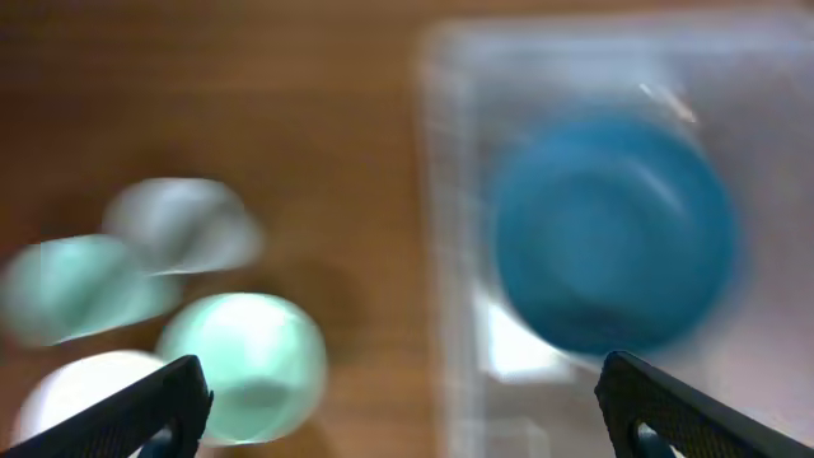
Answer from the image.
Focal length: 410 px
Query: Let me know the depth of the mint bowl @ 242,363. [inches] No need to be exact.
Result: 15 inches
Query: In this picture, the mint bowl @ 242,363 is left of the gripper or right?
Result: left
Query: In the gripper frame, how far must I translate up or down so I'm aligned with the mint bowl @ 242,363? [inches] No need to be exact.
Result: down: 8 inches
